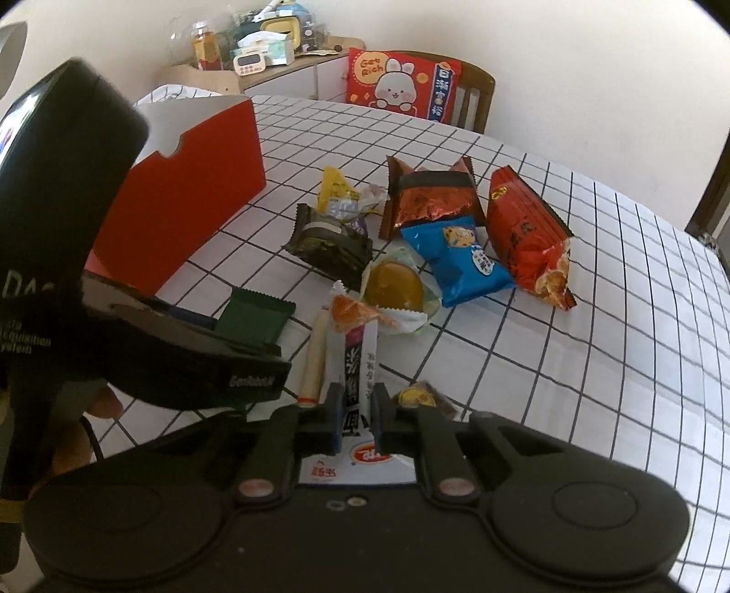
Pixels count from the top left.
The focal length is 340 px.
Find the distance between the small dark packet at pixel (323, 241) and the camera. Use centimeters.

23.0 centimeters

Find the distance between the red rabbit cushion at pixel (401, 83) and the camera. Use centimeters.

83.5 centimeters

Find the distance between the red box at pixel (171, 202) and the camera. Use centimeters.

23.9 centimeters

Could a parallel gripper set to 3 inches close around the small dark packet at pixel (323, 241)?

yes

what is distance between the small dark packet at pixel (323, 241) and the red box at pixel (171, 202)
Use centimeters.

13.6 centimeters

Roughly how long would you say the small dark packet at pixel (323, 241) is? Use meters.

0.060 meters

